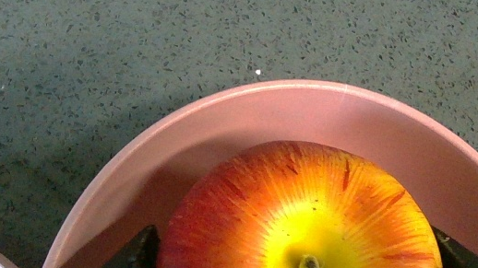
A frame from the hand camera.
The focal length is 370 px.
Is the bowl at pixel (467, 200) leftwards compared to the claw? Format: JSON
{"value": false}
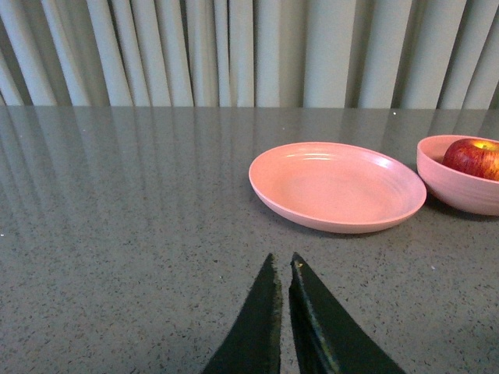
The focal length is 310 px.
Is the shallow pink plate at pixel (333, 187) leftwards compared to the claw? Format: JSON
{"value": false}
